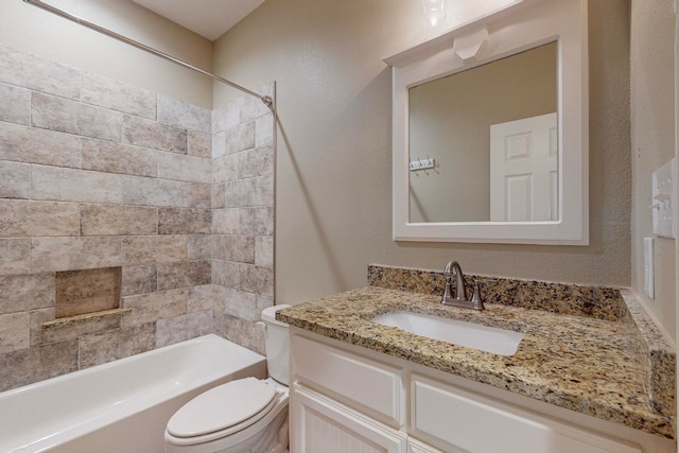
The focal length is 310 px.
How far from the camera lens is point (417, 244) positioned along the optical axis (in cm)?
137

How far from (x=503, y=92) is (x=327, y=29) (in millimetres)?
1055

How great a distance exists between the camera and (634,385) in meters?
0.56

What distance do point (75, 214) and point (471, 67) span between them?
7.33ft

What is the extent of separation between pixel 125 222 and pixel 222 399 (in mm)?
1333

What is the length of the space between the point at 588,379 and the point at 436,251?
2.47 ft

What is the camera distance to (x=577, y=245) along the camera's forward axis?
3.32ft

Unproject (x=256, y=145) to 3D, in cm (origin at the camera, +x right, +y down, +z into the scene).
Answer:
(-57, -56, 212)

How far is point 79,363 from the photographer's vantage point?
181cm

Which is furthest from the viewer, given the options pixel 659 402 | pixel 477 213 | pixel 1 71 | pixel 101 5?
pixel 101 5

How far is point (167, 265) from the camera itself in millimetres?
2209

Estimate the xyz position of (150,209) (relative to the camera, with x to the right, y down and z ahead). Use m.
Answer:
(-1.31, -0.12, 2.12)

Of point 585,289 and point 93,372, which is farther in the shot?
point 93,372

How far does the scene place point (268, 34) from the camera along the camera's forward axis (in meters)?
2.05

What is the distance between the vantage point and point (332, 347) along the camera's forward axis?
94cm

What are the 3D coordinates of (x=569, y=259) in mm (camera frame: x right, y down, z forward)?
(773, 111, 1032)

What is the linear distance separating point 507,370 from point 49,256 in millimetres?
2250

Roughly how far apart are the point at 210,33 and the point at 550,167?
8.44 ft

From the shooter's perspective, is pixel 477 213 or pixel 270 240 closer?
pixel 477 213

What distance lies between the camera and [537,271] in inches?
42.9

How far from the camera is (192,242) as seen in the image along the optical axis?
7.70ft

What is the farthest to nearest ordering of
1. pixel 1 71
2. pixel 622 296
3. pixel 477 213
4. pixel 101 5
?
pixel 101 5 > pixel 1 71 > pixel 477 213 > pixel 622 296
